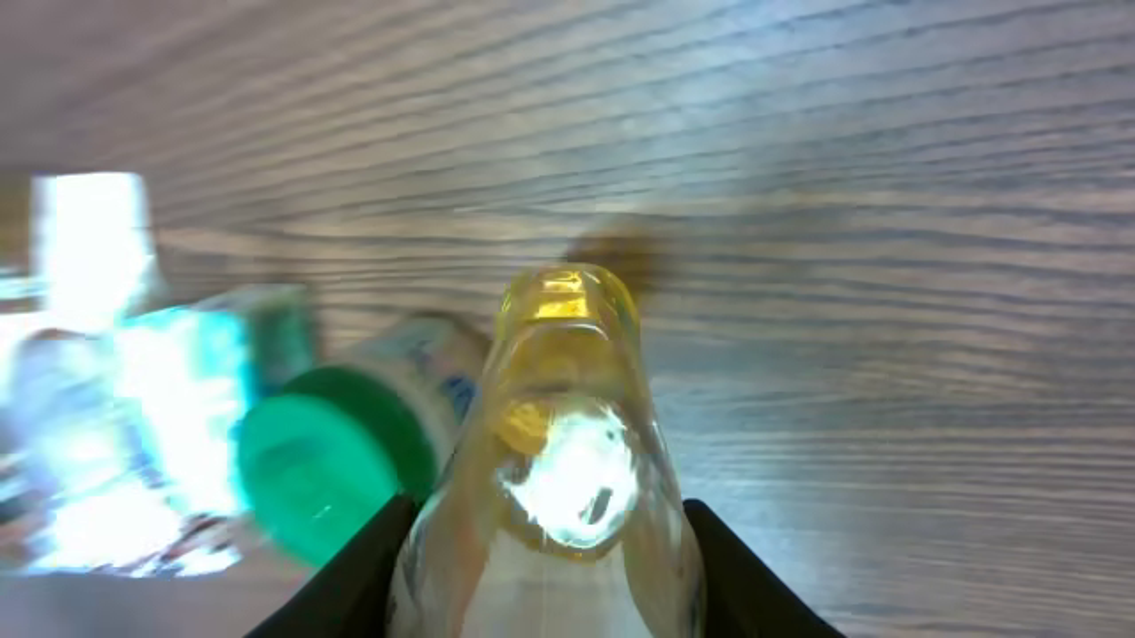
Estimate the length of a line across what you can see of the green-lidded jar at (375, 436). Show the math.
Real size ≈ 5.2 cm
Edge pixels: (328, 364), (415, 496)
Size in pixels = √((415 - 328)² + (496 - 364)²) = 158 px
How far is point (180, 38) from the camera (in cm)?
24.5
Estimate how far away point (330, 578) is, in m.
0.07
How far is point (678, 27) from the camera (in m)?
0.18
